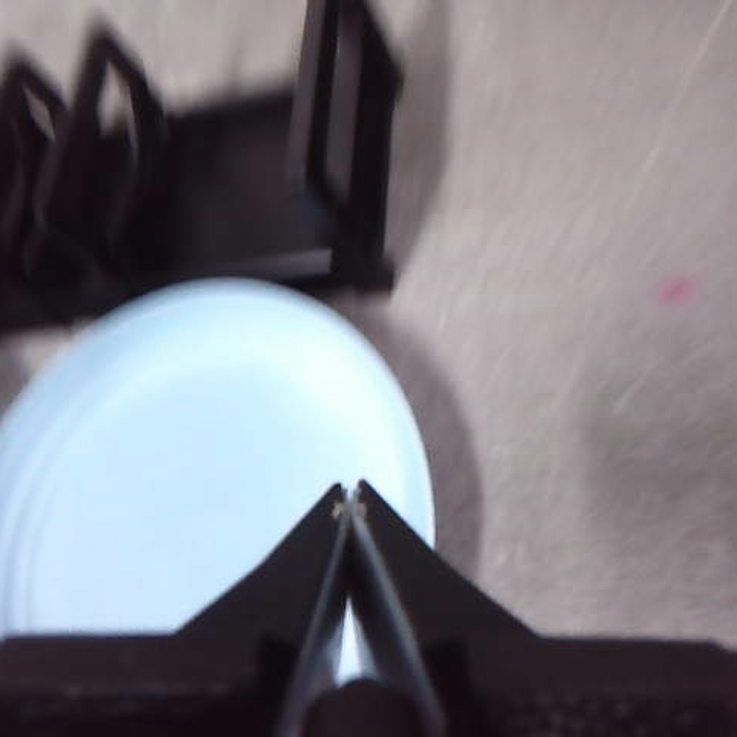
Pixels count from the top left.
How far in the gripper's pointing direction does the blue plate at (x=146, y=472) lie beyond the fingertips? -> Something like 14.5 cm.
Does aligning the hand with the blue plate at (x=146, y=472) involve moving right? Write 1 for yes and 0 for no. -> 0
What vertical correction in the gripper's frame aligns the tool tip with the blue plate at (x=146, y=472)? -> Move 7.7 cm down.
